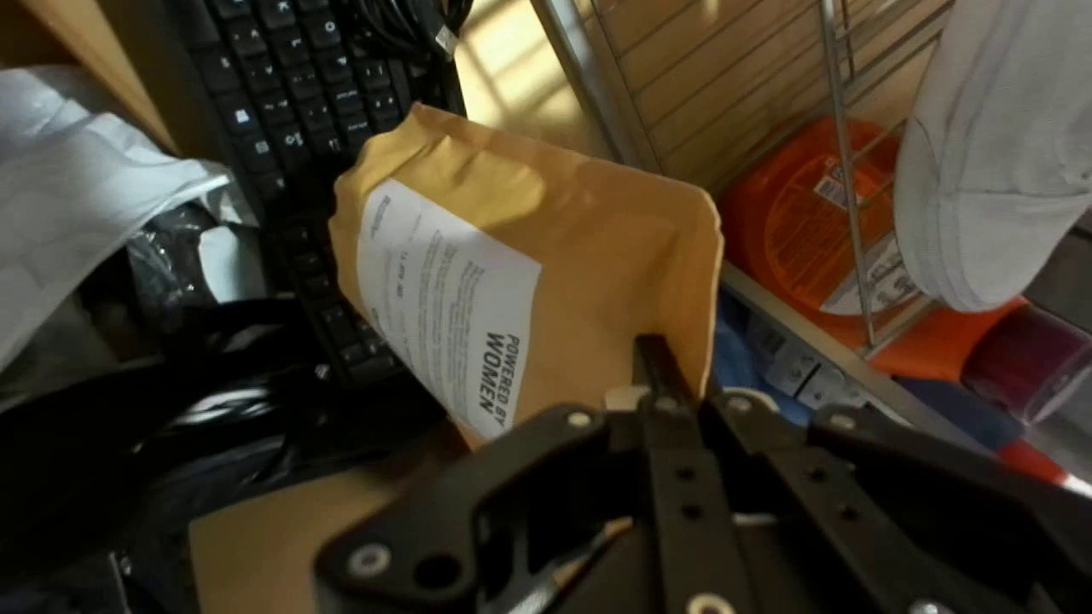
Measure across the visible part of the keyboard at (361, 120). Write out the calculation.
Actual span ≈ 14.5 cm
Opposite edges: (243, 191), (453, 65)
Apparent span = √((453 − 243)² + (191 − 65)²) = 245 px
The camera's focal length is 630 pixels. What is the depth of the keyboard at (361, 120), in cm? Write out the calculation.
Distance from the camera = focal length × actual span ÷ apparent span = 630 × 14.5 ÷ 245 = 37.3 cm
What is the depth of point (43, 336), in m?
0.433
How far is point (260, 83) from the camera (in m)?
0.339
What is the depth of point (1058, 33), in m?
0.227
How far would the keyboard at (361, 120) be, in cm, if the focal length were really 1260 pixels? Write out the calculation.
Distance from the camera = focal length × actual span ÷ apparent span = 1260 × 14.5 ÷ 245 = 74.6 cm
